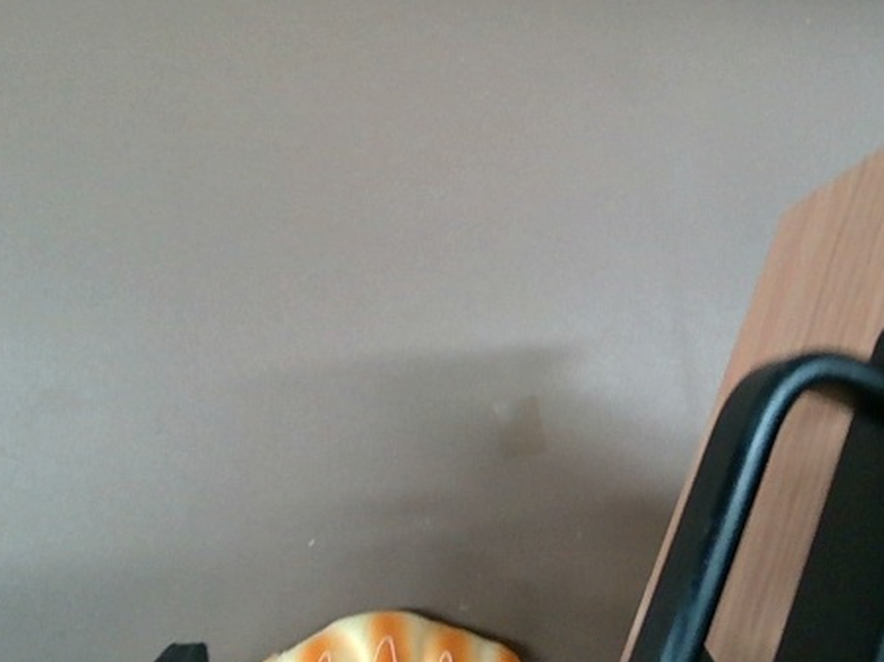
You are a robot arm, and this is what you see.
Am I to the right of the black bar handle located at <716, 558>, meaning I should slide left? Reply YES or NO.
NO
